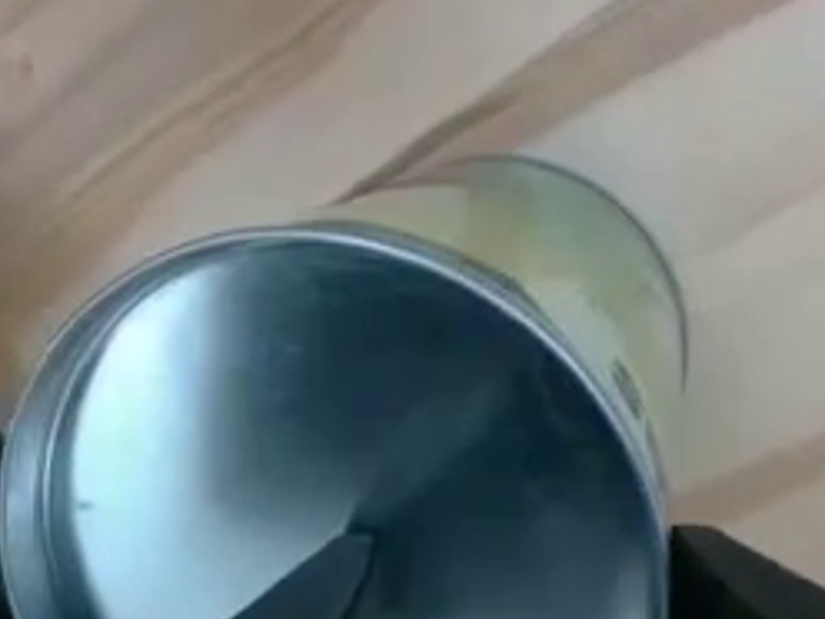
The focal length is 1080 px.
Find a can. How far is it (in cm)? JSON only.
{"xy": [387, 367], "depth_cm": 10.0}
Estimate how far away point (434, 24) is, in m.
0.183
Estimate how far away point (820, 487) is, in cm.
19.2
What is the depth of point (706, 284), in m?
0.186
